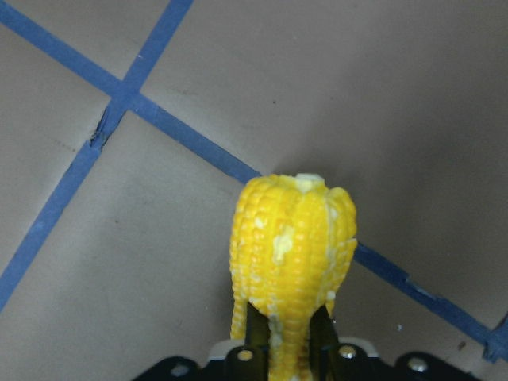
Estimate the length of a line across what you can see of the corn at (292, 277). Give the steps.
True size ≈ 4.5 cm
Edges: (232, 277), (344, 277)
Size in pixels = 344 - 232 = 112 px
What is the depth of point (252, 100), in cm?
18.8
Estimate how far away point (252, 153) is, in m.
0.190
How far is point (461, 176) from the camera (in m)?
0.191
